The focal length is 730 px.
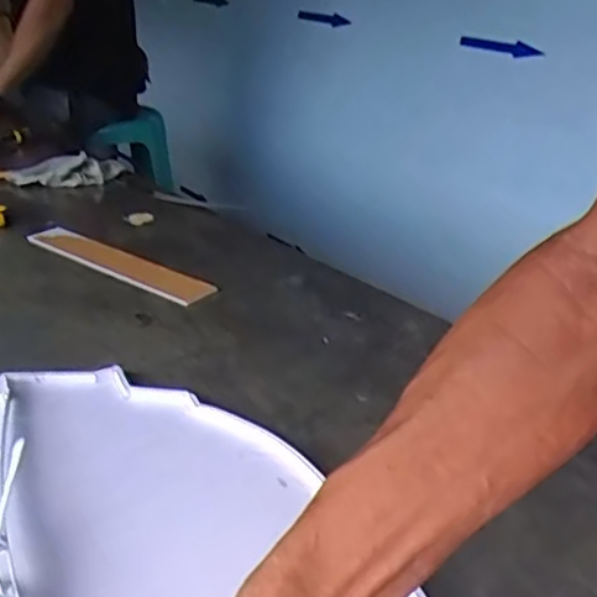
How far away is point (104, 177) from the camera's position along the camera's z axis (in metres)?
1.327

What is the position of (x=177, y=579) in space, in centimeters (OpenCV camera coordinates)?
(-8.2, 19.0, 49.2)

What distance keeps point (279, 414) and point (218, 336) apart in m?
0.154

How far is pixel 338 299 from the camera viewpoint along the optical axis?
2.845ft

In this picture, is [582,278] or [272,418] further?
[272,418]

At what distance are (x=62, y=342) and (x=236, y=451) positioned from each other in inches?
11.55

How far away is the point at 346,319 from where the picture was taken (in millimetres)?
820

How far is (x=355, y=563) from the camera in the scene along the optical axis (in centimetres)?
30.8

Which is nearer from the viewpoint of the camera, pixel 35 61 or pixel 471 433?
pixel 471 433

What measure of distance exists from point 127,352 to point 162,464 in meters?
0.201

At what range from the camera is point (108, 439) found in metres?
0.589

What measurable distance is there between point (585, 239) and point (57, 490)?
40.4 centimetres

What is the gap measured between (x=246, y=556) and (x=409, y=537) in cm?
22.7

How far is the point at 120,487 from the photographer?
549 millimetres

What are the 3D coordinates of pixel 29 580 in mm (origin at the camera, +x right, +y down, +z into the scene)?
(-172, 180, 463)

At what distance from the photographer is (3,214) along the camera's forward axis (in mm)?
1083

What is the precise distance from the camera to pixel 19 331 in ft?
2.694

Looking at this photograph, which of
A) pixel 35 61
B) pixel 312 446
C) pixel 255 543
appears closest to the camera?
pixel 255 543

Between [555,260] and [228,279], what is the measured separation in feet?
1.923

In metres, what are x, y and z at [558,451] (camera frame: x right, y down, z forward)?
(0.120, 0.071, 0.340)

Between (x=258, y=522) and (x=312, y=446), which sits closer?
(x=258, y=522)

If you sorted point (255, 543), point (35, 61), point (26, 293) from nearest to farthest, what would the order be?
1. point (255, 543)
2. point (26, 293)
3. point (35, 61)

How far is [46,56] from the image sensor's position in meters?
1.722
